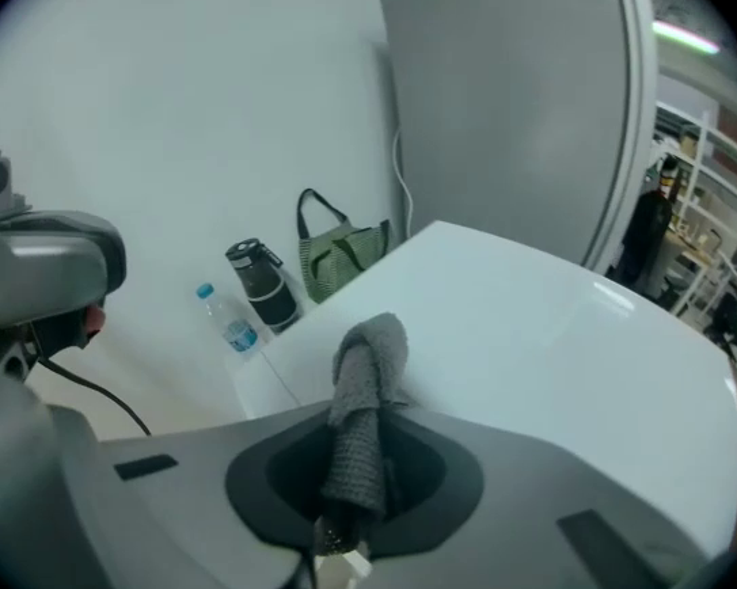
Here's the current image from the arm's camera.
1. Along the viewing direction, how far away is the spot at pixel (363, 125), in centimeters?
46.9
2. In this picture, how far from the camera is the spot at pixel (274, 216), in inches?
16.9
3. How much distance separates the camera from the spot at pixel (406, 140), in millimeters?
476
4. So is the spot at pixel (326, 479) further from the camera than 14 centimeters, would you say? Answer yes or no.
no
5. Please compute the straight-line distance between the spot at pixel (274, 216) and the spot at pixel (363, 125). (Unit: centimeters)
34.8
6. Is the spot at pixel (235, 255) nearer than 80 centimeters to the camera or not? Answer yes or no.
yes
